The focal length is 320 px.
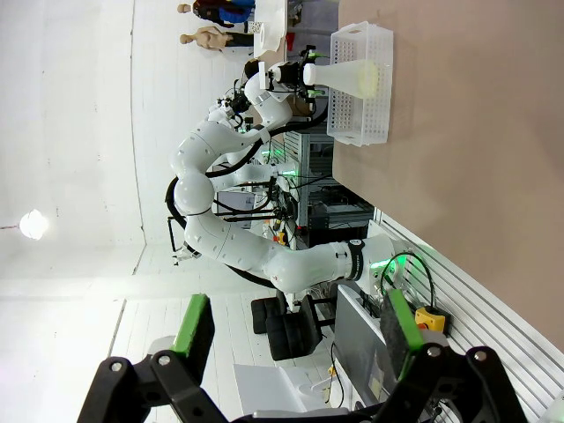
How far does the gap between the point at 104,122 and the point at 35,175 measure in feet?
4.48

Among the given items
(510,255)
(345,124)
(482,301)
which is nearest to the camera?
(510,255)

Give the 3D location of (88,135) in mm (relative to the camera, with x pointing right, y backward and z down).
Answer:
(-2742, -3821, -1112)

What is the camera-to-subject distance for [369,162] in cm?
80.1

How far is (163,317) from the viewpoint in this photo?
3.43 m

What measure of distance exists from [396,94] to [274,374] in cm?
122.5

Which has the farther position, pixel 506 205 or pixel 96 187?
pixel 96 187

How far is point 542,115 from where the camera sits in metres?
0.31

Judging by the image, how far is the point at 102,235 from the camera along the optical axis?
446.8cm

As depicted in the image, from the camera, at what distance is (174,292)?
389.8 cm

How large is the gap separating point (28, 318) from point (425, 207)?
421.7 cm

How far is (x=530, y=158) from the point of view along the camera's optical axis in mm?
339

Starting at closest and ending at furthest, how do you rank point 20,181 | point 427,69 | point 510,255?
point 510,255, point 427,69, point 20,181

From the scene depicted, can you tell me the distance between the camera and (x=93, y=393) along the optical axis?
79 millimetres

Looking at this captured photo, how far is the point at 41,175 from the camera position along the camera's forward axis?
12.215 feet

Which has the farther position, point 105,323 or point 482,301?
point 105,323

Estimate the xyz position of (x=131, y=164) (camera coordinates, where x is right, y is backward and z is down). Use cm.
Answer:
(-220.1, -424.4, -72.5)

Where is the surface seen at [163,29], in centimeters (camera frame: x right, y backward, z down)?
(-162.6, -361.0, -250.2)

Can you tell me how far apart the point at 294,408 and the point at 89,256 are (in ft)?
14.31

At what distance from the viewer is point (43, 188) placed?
3800mm

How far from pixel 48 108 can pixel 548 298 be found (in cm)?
502.1

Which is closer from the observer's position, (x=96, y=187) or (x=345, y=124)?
(x=345, y=124)

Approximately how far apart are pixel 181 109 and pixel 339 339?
392.6 centimetres
